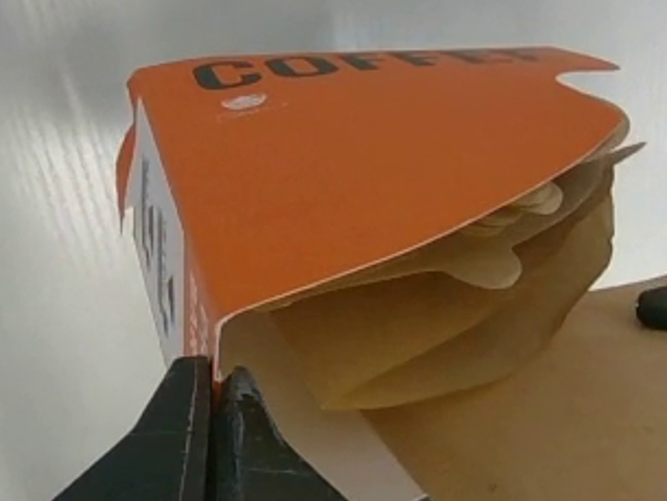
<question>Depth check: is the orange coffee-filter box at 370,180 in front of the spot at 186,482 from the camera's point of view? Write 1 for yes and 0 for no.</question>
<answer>0</answer>
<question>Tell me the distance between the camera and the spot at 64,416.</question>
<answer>0.341 meters</answer>
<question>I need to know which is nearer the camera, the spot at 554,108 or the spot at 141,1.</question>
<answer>the spot at 554,108</answer>
